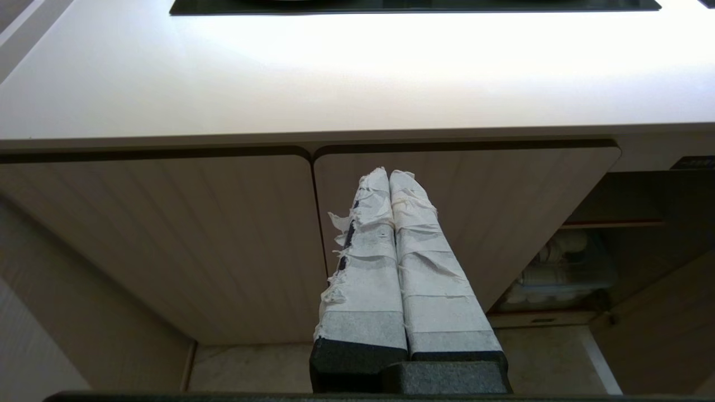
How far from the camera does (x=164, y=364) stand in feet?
3.343

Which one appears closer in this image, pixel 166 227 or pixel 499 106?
pixel 499 106

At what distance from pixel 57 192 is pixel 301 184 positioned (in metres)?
0.351

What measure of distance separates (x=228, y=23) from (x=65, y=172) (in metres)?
0.328

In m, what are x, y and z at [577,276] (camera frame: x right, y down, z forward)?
(0.637, 0.205, 1.044)

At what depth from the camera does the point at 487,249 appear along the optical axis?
2.314 feet

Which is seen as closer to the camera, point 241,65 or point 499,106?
point 499,106

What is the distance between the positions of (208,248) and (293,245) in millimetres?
153

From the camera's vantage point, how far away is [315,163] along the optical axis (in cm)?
48.4

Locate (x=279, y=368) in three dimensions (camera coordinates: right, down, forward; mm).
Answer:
(-250, 525, 1165)

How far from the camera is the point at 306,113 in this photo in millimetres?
457

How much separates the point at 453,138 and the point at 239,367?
1054 millimetres

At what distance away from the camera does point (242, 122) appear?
1.468 feet

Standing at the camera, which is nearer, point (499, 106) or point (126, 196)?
point (499, 106)

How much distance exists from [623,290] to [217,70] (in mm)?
1169

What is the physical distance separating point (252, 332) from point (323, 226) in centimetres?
62.5

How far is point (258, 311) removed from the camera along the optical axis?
925 mm

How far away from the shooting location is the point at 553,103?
0.473 m

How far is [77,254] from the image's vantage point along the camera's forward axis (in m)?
0.702

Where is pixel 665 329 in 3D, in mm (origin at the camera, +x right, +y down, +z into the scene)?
(774, 313, 907)

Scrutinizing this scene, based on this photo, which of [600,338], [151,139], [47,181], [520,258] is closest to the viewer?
[151,139]

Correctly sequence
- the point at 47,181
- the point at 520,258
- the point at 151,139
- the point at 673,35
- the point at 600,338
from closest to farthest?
the point at 151,139 < the point at 47,181 < the point at 673,35 < the point at 520,258 < the point at 600,338

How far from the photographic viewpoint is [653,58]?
0.536 m
